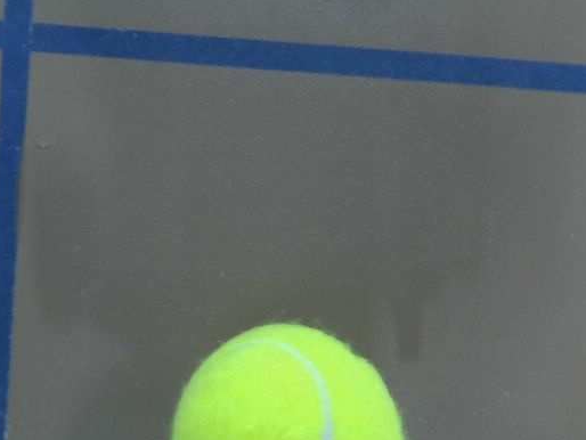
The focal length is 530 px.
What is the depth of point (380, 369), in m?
0.195
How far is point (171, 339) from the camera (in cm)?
19.3
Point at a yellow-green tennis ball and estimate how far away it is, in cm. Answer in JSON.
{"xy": [282, 399], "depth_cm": 13.6}
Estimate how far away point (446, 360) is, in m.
0.195
